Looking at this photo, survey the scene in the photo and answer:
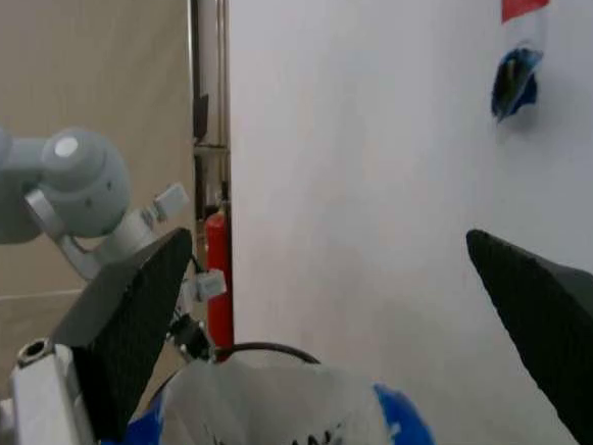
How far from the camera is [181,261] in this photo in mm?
112

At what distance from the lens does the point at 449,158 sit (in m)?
0.484

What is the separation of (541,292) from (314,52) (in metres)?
0.678

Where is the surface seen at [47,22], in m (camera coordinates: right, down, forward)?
(-1.325, -0.795, 1.758)

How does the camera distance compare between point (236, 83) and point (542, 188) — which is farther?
point (236, 83)

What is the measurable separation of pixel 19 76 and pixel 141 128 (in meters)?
0.600

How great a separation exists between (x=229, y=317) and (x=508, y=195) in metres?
0.890

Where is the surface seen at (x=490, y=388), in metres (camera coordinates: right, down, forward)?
(0.265, 0.170, 0.452)

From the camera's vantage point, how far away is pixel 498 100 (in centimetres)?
40.5

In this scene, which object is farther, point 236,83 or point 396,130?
point 236,83

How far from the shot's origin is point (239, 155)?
991mm

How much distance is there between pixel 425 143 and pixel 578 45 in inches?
7.58

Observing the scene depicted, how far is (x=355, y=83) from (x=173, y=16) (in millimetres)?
1802

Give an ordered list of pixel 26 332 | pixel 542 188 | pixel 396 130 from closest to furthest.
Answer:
pixel 542 188 < pixel 396 130 < pixel 26 332

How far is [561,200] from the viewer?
1.252ft

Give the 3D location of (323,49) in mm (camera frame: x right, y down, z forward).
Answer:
(53, -265, 684)

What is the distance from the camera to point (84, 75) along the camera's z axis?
1.853 metres

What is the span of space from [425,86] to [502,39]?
11.0 centimetres

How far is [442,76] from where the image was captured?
1.599 feet

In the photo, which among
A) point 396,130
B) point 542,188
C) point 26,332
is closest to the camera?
point 542,188

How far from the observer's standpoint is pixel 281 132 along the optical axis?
815 mm

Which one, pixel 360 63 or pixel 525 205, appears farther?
pixel 360 63

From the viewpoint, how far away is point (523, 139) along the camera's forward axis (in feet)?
1.344
